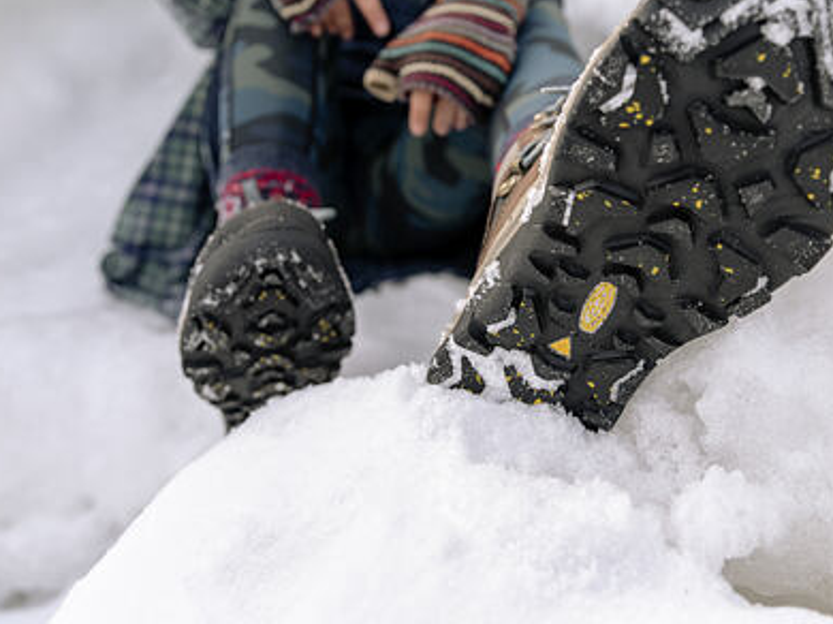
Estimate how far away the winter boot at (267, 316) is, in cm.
45.9
